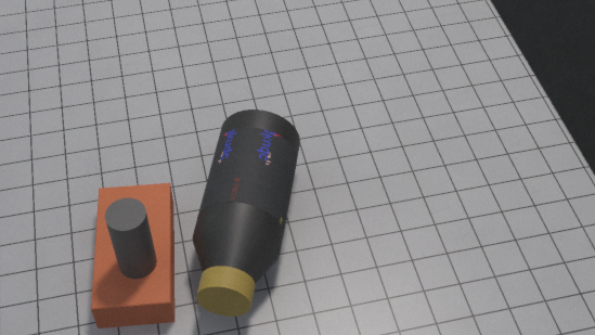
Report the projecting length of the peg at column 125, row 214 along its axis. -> approximately 46 mm
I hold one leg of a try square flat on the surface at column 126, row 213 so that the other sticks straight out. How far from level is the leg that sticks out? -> approximately 90°
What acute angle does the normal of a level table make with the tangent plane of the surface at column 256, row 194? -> approximately 69°
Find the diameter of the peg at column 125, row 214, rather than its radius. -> approximately 22 mm
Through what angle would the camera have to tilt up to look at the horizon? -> approximately 50°
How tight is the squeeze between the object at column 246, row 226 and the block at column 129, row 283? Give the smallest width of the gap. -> approximately 13 mm
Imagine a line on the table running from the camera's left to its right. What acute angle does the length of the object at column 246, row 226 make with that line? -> approximately 82°
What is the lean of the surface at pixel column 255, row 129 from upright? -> approximately 89°
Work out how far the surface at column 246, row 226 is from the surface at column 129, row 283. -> approximately 73 mm
